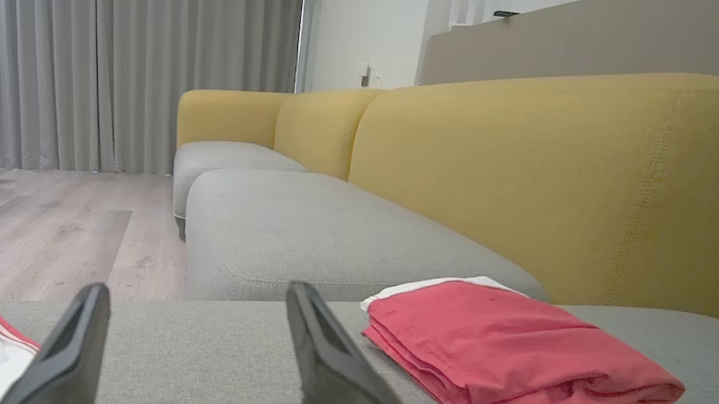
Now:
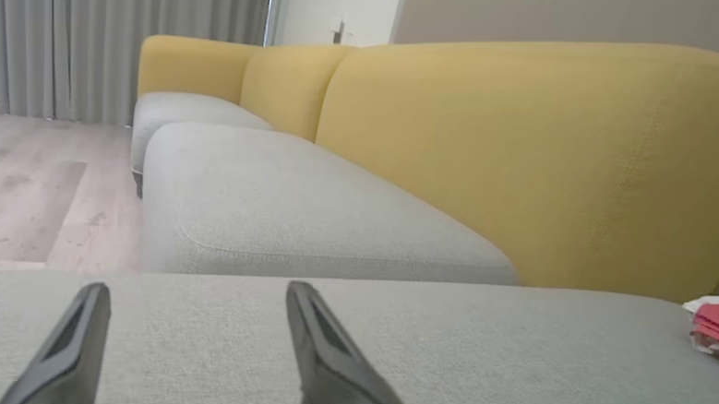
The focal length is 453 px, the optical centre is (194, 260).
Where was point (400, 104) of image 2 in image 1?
[426, 141]
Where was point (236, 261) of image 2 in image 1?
[275, 291]
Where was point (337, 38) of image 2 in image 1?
[364, 82]
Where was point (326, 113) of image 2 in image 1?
[357, 153]
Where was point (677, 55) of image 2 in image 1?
[679, 83]
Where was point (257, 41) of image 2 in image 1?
[288, 90]
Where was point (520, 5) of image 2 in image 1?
[537, 42]
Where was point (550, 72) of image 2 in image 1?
[562, 105]
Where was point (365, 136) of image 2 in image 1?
[395, 172]
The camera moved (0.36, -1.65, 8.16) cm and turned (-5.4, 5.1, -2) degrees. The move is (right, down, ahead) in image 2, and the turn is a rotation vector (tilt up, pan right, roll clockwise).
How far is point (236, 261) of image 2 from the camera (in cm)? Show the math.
Match in image 1: (275, 291)
Lens distortion: small
Without the rotation = (275, 291) rotated by (5.4, -5.1, 2) degrees = (233, 250)
Shift in y = 250 - 261 = -11 px
Pixels from centre = 250 - 260 = -10 px
Depth = (focal length * move down - pixels from centre * move ahead) / shift = (453 * (-1.65) - (-10) * 8.16) / (-11) = (-747.45 - (-81.6)) / (-11) = -665.85 / (-11) = 60.5 cm
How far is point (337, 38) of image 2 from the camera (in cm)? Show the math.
Match in image 1: (364, 82)
Lens distortion: small
Without the rotation = (364, 82) rotated by (5.4, -5.1, 2) degrees = (332, 42)
Shift in x = 332 - 337 = -5 px, too small to triangulate
Estimated depth ~ 222.2 cm
